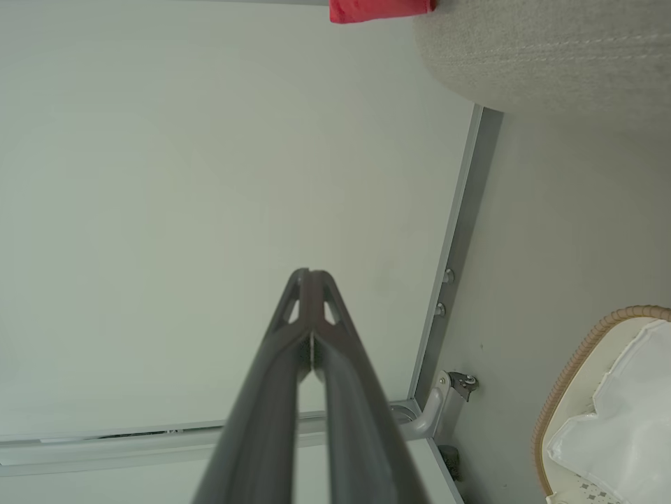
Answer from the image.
**Question:** From the camera's point of view, how much farther is the basket at <575, 363> than the seat at <586, 64>?
A: 4.5 inches B: 8.6 inches
**Answer:** B

**Question:** How far away does pixel <617, 80> sit from the point where this was shot?
A: 17.9 inches B: 28.2 inches C: 7.2 inches D: 11.3 inches
**Answer:** C

**Question:** depth of pixel <112, 134>
A: 22.7 inches B: 13.4 inches C: 8.0 inches D: 4.7 inches
**Answer:** A

**Question:** distance camera pixel <156, 433>
A: 66.5 inches B: 129.8 inches C: 34.0 inches
**Answer:** C

**Question:** Let me check the distance from pixel <31, 323> to the seat at <586, 64>.
A: 71.4 inches B: 245.2 inches C: 38.5 inches D: 132.3 inches
**Answer:** C

